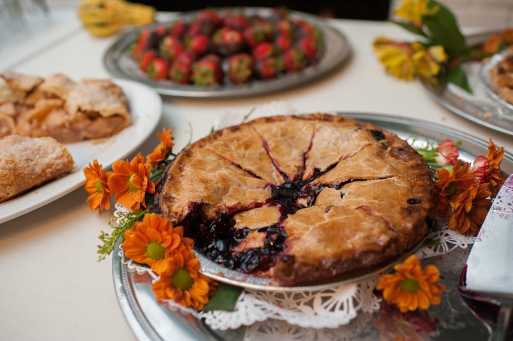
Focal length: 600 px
- For this image, is the strawberry platter seen at (228, 52) less than 200 cm away from the camera? Reply YES or NO.
= YES
- How much distance separates the camera from the silver serving tray seen at (253, 88)? Measure in cm. Leave out the unit.
= 81.1
- What's the camera's distance to the chocolate covered strawberry seen at (228, 41)? Measure in cm. Leave out the unit.
= 88.0
- Quick one: depth of the golden pie crust seen at (326, 204)? Measure in cm. Leave out the unit.
= 53.1
- In terms of distance to the camera, which is greater: the point at (245, 145) or the point at (493, 94)?
= point at (493, 94)
